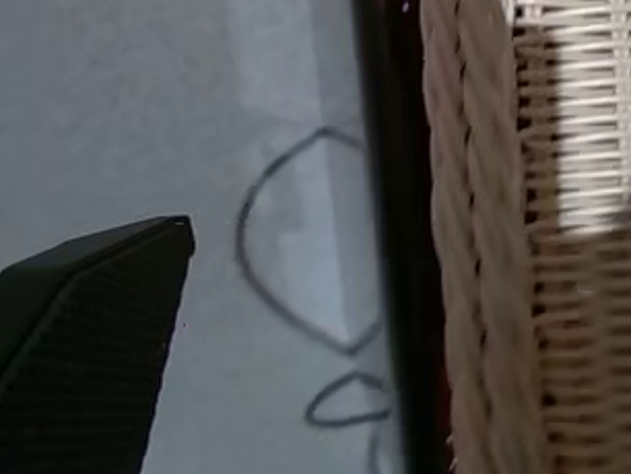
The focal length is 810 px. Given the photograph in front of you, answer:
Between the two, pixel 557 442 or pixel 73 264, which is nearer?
pixel 73 264

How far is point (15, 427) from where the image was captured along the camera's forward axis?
75 mm

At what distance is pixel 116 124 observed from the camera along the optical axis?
2.043ft

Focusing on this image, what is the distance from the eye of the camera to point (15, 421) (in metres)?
0.075

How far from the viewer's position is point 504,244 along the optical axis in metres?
0.181

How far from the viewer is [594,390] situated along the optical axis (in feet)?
0.745

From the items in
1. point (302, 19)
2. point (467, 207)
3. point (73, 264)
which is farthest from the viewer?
point (302, 19)

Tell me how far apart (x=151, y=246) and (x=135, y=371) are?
15 millimetres

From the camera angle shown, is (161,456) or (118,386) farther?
(161,456)

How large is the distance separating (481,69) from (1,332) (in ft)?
0.418

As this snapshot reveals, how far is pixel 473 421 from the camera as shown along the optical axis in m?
0.184

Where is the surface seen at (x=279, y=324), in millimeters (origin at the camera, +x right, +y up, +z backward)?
(-24, -63, -606)

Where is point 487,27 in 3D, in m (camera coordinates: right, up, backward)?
(0.039, 0.048, -0.178)

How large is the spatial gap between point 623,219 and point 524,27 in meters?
0.063

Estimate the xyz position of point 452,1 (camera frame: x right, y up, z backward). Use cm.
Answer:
(3.1, 5.4, -17.9)

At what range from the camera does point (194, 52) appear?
61.0cm

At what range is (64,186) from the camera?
2.072ft

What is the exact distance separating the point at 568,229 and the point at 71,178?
0.477m

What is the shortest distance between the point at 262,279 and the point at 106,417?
1.691ft

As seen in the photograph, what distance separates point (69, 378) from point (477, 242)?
0.377ft

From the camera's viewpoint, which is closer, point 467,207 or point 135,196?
point 467,207

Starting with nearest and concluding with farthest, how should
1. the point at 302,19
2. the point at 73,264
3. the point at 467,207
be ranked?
the point at 73,264, the point at 467,207, the point at 302,19

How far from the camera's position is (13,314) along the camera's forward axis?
8.2cm
